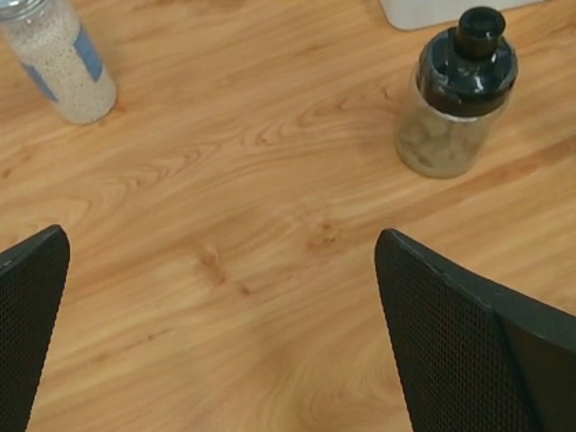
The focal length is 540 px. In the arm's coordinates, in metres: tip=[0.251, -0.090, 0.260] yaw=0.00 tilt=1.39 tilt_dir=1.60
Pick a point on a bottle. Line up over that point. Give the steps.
Bottle: at (465, 77)
Going straight down, the gripper lands at: (288, 380)
Gap right in the picture ≈ 0.123 m
Gap up in the picture ≈ 0.151 m
Picture right, in the arm's axes = (cos(yaw), sin(yaw)) = (cos(0.00), sin(0.00)) = (1.000, 0.000)
Picture up, in the arm's axes = (-sin(yaw), cos(yaw)) = (0.000, 1.000)
Move = gap right × picture right + gap up × picture up = 0.123 × (1.000, 0.000) + 0.151 × (0.000, 1.000) = (0.123, 0.151) m
New position = tip + move = (0.251, -0.090) + (0.123, 0.151) = (0.374, 0.061) m
Distance to move = √(0.123² + 0.151²) = 0.195 m
Lined up before the move (within 0.02 m)? 0.195 ≥ 0.02, so no
